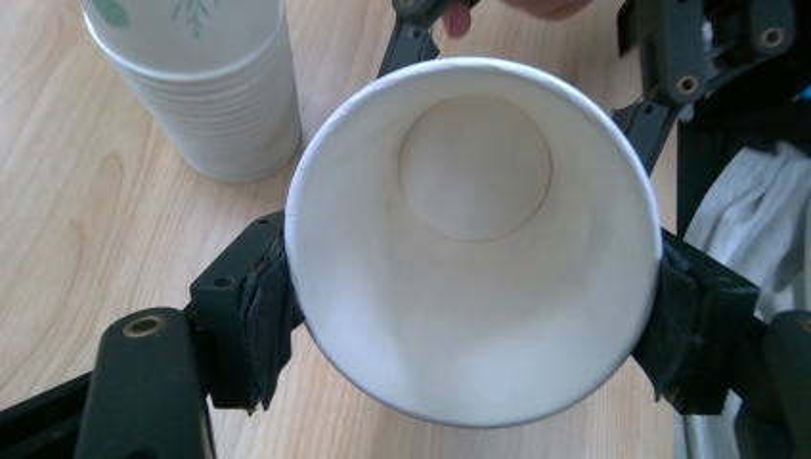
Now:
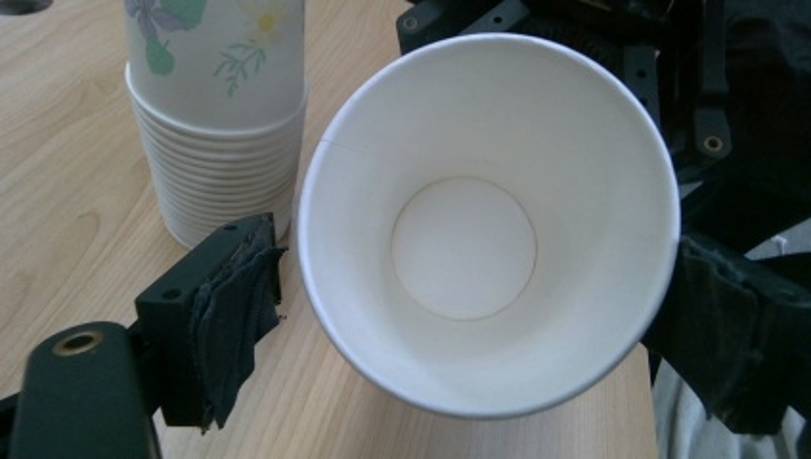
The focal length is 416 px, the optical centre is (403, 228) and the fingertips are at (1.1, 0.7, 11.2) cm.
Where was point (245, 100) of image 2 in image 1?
[215, 37]
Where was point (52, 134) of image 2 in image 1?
[48, 76]
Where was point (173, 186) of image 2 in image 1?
[176, 129]
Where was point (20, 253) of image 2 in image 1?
[64, 204]
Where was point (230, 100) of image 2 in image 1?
[199, 41]
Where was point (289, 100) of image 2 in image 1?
[264, 20]
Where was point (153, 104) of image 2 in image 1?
[126, 57]
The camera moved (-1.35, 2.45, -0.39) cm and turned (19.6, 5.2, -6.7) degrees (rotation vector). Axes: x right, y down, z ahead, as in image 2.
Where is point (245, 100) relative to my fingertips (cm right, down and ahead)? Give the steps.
Same point in image 1: (215, 37)
Lens distortion: small
With the camera's turn undone = (215, 37) rotated by (-19.6, -5.2, 6.7) degrees = (203, 166)
Shift in y = 166 - 100 = 66 px
Pixels from centre = 166 - 228 = -62 px
Depth = (focal length · move down - pixels from centre · move ahead) / shift = (416 · 2.45 - (-62) · (-0.39)) / 66 = (1019.2 - 24.18) / 66 = 995.02 / 66 = 15.1 cm
Right of the camera = (x - centre x) · depth / focal length = (245 - 403) · 15.1 / 416 = -5.7 cm
Down from the camera = (y - centre y) · depth / focal length = (100 - 228) · 15.1 / 416 = -4.6 cm
From the fingertips = (right, down, depth) - fingertips = (-5.7, -4.6, 15.1) - (1.1, 0.7, 11.2) = (-6.8, -5.3, 3.9) cm
Between the fingers? no
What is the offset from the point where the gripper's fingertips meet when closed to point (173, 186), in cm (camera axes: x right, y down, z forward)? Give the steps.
Same point in image 1: (176, 129)
Lens distortion: small
With the camera's turn undone = (176, 129) rotated by (-19.6, -5.2, 6.7) degrees = (138, 243)
Shift in y = 243 - 186 = 57 px
Pixels from centre = 243 - 228 = 15 px
Depth = (focal length · move down - pixels from centre · move ahead) / shift = (416 · 2.45 - 15 · (-0.39)) / 57 = (1019.2 - (-5.85)) / 57 = 1025.05 / 57 = 18.0 cm
Right of the camera = (x - centre x) · depth / focal length = (173 - 403) · 18.0 / 416 = -10.0 cm
Down from the camera = (y - centre y) · depth / focal length = (186 - 228) · 18.0 / 416 = -1.8 cm
From the fingertips = (right, down, depth) - fingertips = (-10.0, -1.8, 18.0) - (1.1, 0.7, 11.2) = (-11.1, -2.5, 6.8) cm
Between the fingers? no
